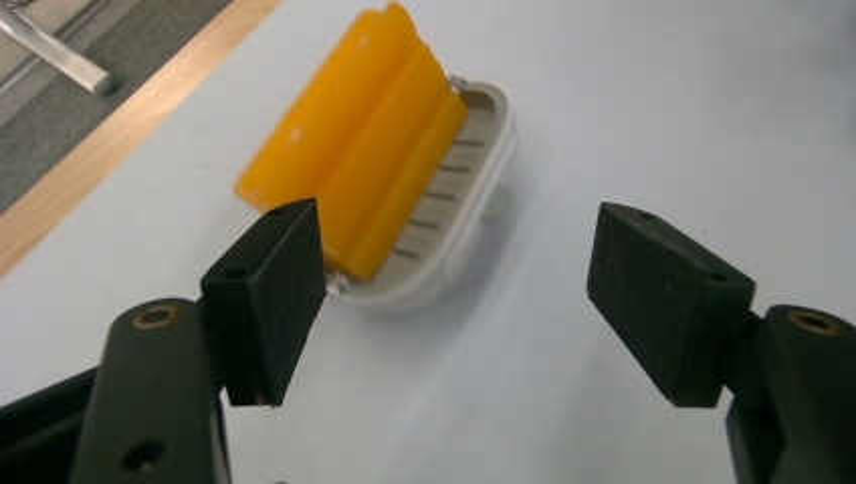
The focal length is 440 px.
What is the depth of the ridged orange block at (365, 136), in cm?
20.4
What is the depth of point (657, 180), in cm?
25.0
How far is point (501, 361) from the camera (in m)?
0.22
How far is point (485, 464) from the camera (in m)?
0.20
